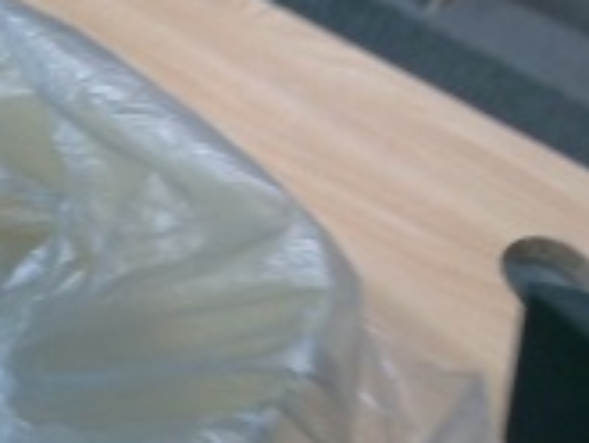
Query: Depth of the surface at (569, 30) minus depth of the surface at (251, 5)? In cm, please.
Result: 113 cm.
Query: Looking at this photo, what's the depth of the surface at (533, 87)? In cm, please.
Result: 152 cm.
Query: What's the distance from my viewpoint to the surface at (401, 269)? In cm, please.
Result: 39 cm.
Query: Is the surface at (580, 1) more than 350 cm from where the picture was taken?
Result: No.
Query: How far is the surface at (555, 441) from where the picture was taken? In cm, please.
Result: 10 cm.
